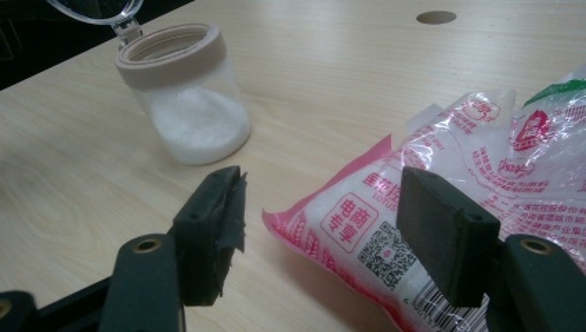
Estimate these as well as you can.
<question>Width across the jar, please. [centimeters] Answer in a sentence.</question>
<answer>The jar is approximately 7.1 centimeters in width.</answer>
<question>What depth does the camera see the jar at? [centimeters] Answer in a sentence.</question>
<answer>The range from the camera to the jar is 19.2 centimeters.</answer>
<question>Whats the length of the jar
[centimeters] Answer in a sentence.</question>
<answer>Tip to tip, the jar measures about 11.2 centimeters.</answer>
